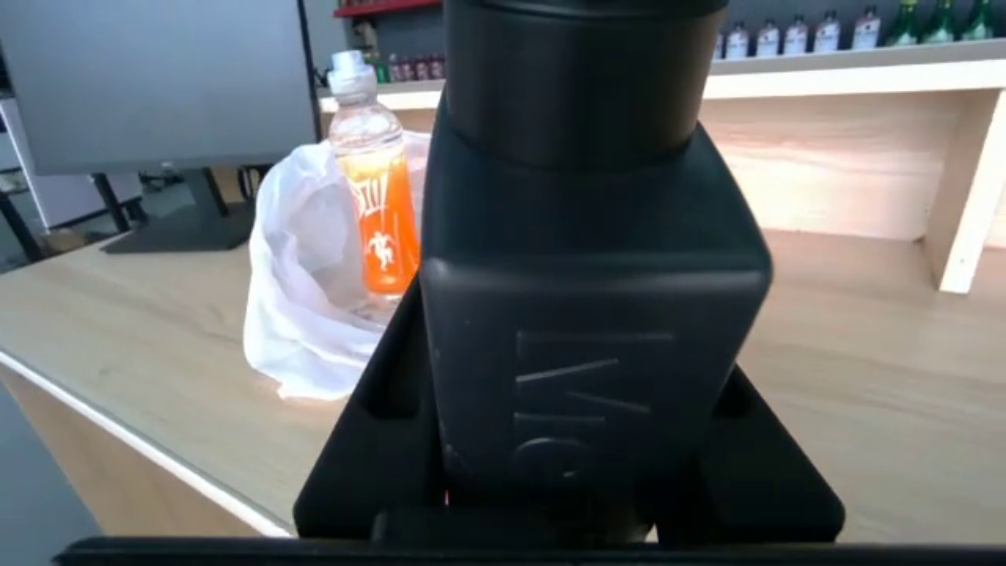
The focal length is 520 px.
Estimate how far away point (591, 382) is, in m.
0.06
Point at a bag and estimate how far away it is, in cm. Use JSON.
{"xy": [316, 323], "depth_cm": 43.9}
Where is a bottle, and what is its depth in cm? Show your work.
Location: (365, 131)
Endpoints: (348, 180), (406, 166)
Span in pixels = sqrt((406 - 348)**2 + (180 - 166)**2) = 60 px
Actual span ~ 5.4 cm
Depth = focal length * actual span / span in pixels = 520 * 5.4 / 60 = 46.8 cm
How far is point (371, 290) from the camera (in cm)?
52.6
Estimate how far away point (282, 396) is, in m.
0.40
